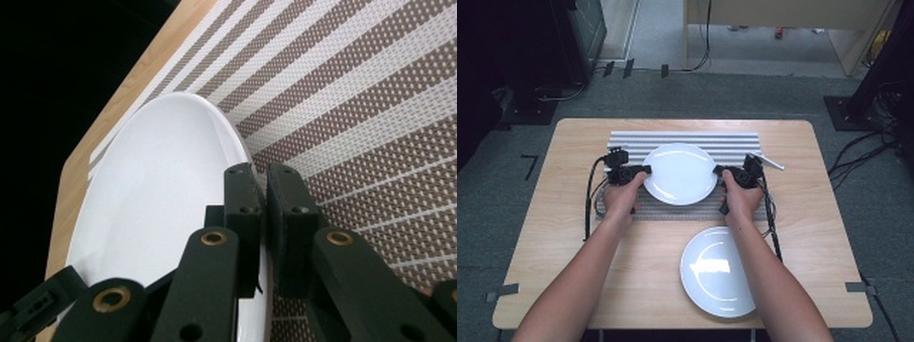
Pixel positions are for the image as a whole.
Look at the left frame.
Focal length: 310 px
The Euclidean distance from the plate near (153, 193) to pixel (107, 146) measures 16.4 cm.
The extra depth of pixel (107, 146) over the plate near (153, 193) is 13.4 cm.
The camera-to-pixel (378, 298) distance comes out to 5.1 cm.
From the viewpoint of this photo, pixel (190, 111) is 18.0 cm away.
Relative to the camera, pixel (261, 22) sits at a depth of 16.9 cm.
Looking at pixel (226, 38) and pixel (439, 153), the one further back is pixel (226, 38).
